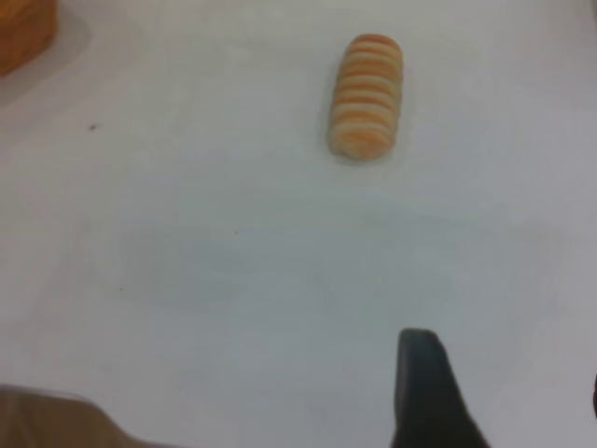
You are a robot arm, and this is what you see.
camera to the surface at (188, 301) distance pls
17.5 in

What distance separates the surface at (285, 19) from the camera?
24.4 in

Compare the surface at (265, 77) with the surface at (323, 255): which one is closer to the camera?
the surface at (323, 255)

